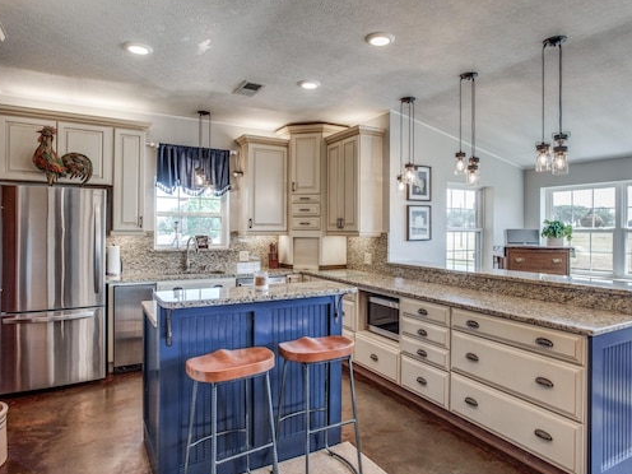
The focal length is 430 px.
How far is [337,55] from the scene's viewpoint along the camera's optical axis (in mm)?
3061

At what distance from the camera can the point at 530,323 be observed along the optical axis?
2.40 meters

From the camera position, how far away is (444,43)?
282 centimetres

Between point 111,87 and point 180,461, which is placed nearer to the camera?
point 180,461

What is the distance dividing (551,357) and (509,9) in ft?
6.42

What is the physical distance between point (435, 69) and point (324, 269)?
2.53 m

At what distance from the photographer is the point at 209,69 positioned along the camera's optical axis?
3.32 metres

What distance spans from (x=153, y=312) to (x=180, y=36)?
1759mm

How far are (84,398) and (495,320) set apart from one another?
10.5 ft

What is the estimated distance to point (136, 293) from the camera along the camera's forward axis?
4.04 m

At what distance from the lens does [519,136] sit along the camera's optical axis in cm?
459

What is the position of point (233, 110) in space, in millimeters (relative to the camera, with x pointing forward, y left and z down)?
(4480, 865, -1342)

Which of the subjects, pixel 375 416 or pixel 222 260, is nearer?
pixel 375 416

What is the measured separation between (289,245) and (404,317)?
201 cm

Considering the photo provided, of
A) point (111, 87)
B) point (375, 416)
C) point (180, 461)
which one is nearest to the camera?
point (180, 461)

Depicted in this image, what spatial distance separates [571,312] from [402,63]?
208cm

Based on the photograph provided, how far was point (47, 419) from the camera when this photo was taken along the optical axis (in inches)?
124

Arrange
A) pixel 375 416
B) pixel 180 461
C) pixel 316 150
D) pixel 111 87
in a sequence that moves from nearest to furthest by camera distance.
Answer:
pixel 180 461, pixel 375 416, pixel 111 87, pixel 316 150

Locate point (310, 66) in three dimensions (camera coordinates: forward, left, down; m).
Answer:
(3.28, 0.04, -1.33)

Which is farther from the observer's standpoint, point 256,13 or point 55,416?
point 55,416

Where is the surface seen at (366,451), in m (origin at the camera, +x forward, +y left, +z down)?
(2.69, -0.32, 1.33)

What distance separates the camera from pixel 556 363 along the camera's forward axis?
2271 millimetres

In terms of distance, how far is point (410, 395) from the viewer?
337 cm
